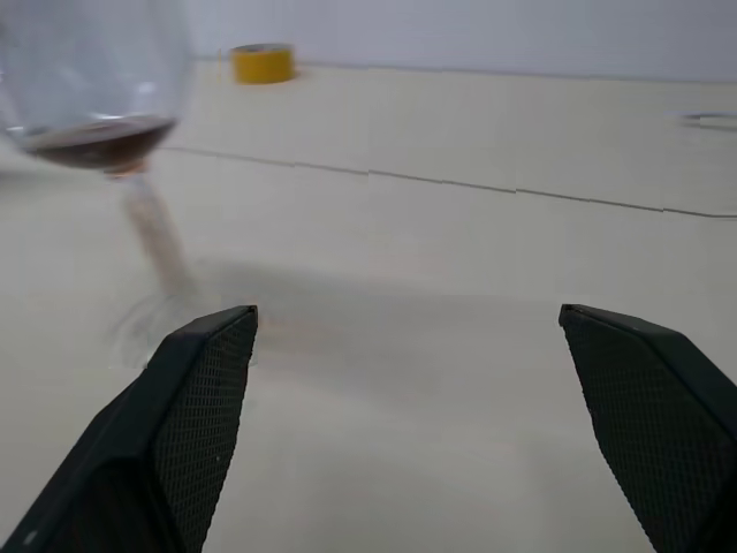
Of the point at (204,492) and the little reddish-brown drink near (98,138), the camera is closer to the point at (204,492).
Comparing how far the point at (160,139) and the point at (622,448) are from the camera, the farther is the point at (160,139).
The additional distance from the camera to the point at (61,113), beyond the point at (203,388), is ninety-three millimetres.
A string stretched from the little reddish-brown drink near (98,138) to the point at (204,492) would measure one hundred fifty-two millimetres.
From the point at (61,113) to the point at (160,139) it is thirty-four millimetres.
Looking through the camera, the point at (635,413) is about seventy-five millimetres away.
